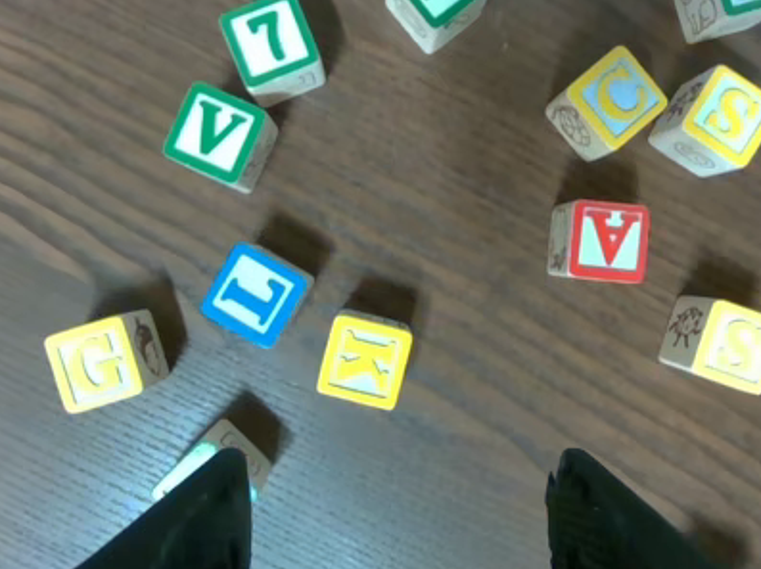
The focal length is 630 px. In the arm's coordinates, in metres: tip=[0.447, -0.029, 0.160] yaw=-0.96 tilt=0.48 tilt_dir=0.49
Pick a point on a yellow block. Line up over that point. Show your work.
Yellow block: at (367, 341)
Where the gripper would land: (370, 363)
Error right in the image ≈ -0.001 m
Error up in the image ≈ 0.008 m
Image right, in the arm's axes = (cos(yaw), sin(yaw)) = (cos(-0.96), sin(-0.96)) = (0.574, -0.819)
Image up, in the arm's axes = (-sin(yaw), cos(yaw)) = (0.819, 0.574)
Move = error right * image right + error up * image up = -0.001 * (0.574, -0.819) + 0.008 * (0.819, 0.574) = (0.006, 0.005) m
Target = tip + move = (0.447, -0.029) + (0.006, 0.005) = (0.453, -0.024) m
Length of the move = sqrt(0.006^2 + 0.005^2) = 0.008 m
Lined up to begin with (within 0.02 m)? 0.008 < 0.02, so yes
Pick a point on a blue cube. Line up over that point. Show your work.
Blue cube: at (252, 301)
Where the gripper would land: (370, 363)
Error right in the image ≈ -0.044 m
Error up in the image ≈ 0.022 m
Image right, in the arm's axes = (cos(yaw), sin(yaw)) = (cos(-0.96), sin(-0.96)) = (0.574, -0.819)
Image up, in the arm's axes = (-sin(yaw), cos(yaw)) = (0.819, 0.574)
Move = error right * image right + error up * image up = -0.044 * (0.574, -0.819) + 0.022 * (0.819, 0.574) = (-0.007, 0.049) m
Target = tip + move = (0.447, -0.029) + (-0.007, 0.049) = (0.440, 0.020) m
Length of the move = sqrt((-0.007)^2 + 0.049^2) = 0.049 m
Lined up to begin with (within 0.02 m)? 0.049 >= 0.02, so no
